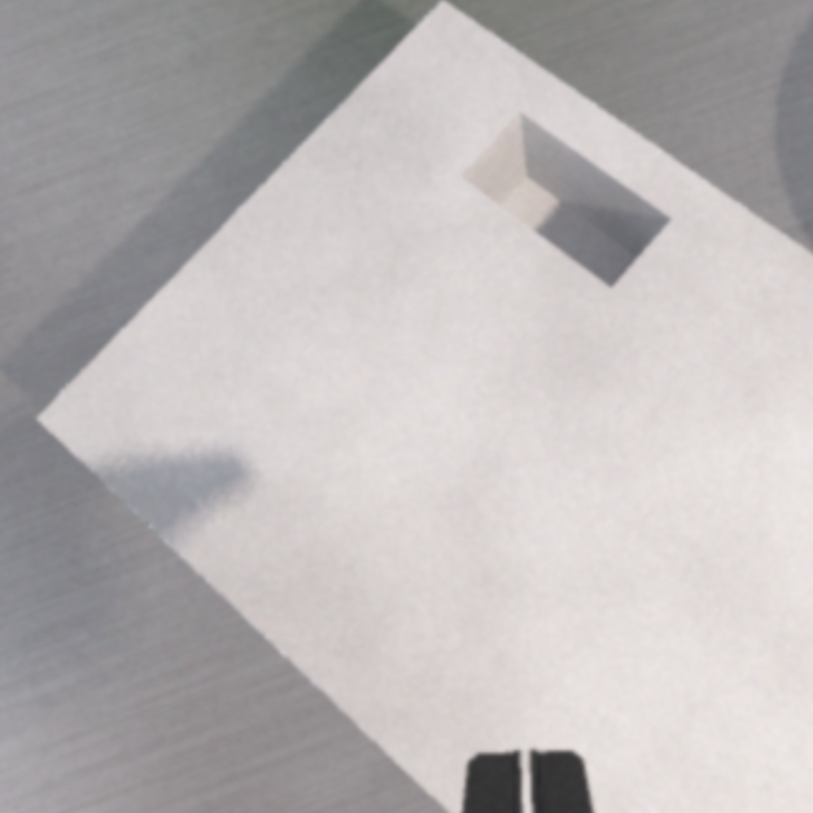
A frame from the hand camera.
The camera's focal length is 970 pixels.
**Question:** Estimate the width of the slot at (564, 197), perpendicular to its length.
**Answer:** approximately 1.9 cm

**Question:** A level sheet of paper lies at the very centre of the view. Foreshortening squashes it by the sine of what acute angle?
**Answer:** approximately 71 degrees

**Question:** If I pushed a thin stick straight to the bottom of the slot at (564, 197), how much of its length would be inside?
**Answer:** approximately 2.8 cm

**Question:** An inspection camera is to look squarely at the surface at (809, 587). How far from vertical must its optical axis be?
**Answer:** approximately 0 degrees

